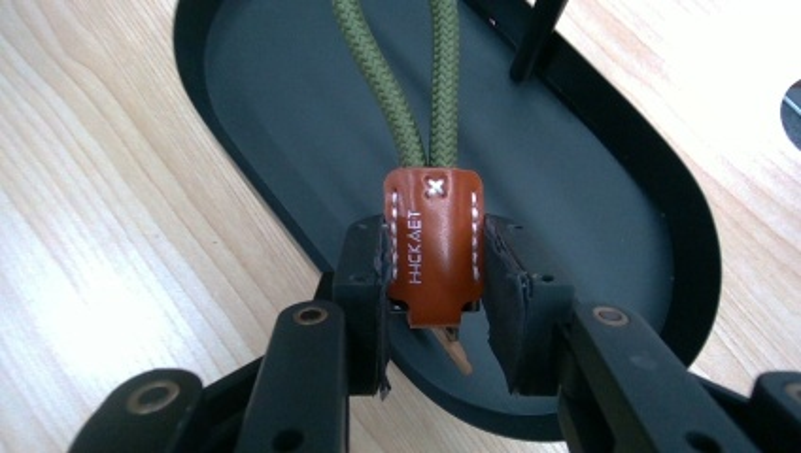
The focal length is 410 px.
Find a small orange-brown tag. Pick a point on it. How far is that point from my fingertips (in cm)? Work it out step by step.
Where the fingertips would meet: pixel (432, 250), depth ≈ 11.2 cm
Small orange-brown tag: pixel (431, 195), depth ≈ 9.4 cm
Forward = object depth - fingertip depth = 9.4 - 11.2 = -1.8 cm
Right of the fingertips ≈ -0.2 cm
Down from the fingertips ≈ -1.4 cm
Distance = √(forward² + right² + down²) = √((-1.8)² + (-0.2)² + (-1.4)²) = 2.3 cm
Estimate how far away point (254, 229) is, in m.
0.21
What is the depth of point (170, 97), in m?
0.23
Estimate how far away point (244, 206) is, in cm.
21.3
